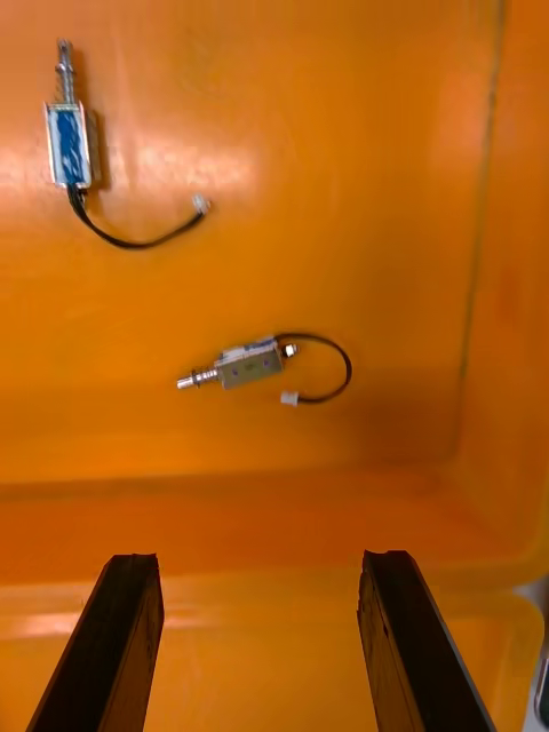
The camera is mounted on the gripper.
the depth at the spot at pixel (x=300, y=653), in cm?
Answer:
28.1 cm
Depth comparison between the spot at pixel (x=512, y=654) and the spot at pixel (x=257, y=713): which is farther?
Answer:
the spot at pixel (x=257, y=713)
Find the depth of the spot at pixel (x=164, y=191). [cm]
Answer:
19.3 cm
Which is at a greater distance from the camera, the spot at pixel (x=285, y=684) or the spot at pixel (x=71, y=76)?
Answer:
the spot at pixel (x=285, y=684)
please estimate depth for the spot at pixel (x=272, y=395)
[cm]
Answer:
22.4 cm
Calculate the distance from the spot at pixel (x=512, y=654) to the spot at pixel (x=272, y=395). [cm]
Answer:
15.8 cm
